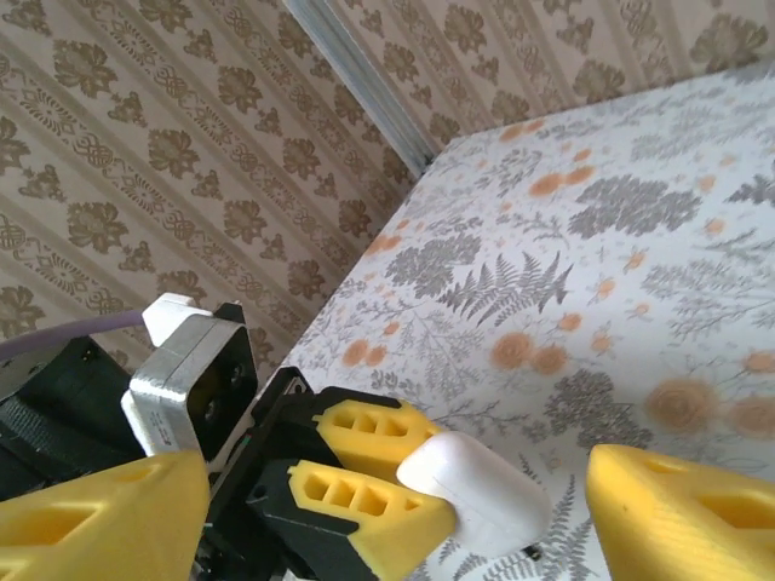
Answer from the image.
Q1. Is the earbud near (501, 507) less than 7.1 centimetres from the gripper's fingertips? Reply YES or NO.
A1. NO

